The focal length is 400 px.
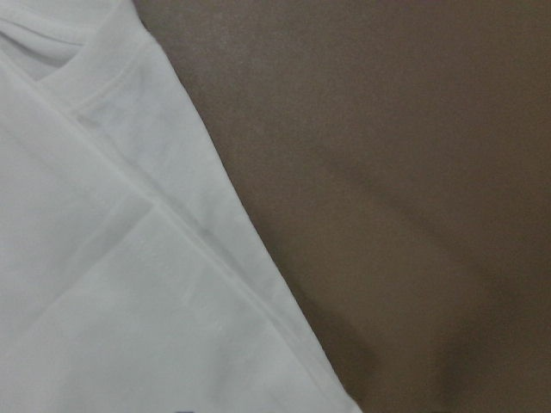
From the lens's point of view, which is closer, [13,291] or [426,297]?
[426,297]

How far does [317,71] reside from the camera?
0.175 meters

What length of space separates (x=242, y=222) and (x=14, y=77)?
5.27 inches

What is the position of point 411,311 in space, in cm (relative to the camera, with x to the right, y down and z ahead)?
(5.3, 4.2, 15.6)

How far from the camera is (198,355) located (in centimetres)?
16.2

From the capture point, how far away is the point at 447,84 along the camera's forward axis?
167 millimetres

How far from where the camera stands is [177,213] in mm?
172

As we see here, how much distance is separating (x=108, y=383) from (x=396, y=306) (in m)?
0.122

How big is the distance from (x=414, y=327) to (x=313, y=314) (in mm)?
39

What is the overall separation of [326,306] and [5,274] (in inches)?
5.65

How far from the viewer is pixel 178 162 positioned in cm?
17.6

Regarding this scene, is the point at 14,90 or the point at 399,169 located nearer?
the point at 399,169

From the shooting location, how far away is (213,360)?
0.161 metres

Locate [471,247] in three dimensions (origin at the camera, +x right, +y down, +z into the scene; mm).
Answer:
(77, 17, 156)

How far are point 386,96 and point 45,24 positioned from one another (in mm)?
167

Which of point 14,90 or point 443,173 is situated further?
point 14,90

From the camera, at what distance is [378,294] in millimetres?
158

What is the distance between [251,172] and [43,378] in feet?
0.410

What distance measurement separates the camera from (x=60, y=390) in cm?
16.7

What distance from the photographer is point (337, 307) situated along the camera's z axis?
160 mm

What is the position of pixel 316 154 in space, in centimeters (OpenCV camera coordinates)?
(1.7, -2.2, 17.0)
